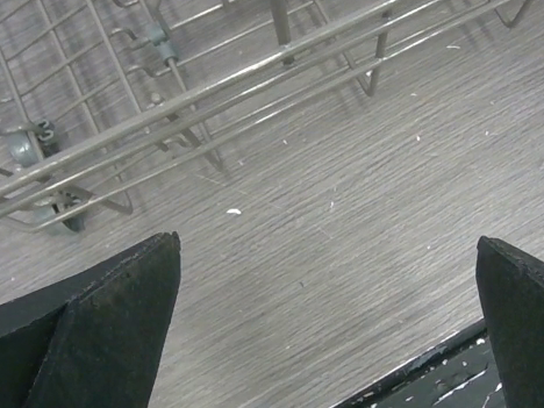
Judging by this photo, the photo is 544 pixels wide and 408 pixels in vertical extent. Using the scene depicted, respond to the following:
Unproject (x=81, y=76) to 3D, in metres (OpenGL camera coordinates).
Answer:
(-0.140, 0.096, -0.391)

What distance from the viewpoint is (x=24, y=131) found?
352 millimetres

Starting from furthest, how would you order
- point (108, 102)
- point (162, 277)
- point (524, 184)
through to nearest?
point (108, 102) > point (524, 184) > point (162, 277)

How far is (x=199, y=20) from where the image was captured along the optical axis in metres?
0.387

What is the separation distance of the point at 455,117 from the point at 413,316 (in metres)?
0.143

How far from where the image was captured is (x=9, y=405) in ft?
0.256

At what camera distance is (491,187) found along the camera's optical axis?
0.334 meters

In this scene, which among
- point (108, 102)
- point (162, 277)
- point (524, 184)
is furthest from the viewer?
point (108, 102)

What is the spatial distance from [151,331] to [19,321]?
47 mm

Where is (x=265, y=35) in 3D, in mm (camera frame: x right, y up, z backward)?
(-4, 127, -378)

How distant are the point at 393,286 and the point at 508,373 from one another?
0.215 metres

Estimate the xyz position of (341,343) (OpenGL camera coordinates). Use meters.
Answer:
(0.046, -0.092, -0.329)

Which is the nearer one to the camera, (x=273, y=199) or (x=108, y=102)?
(x=273, y=199)

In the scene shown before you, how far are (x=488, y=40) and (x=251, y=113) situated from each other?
18.5cm

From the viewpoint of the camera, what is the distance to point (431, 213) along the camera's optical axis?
1.105ft

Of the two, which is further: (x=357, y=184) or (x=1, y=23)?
(x=1, y=23)

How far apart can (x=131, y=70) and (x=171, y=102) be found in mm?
194

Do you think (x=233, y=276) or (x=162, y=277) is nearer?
(x=162, y=277)

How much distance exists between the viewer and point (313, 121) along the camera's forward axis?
36.0 centimetres

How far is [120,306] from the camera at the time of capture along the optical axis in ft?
0.376

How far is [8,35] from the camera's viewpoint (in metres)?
0.405

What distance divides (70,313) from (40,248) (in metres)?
0.302

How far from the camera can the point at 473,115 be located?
34.5 cm
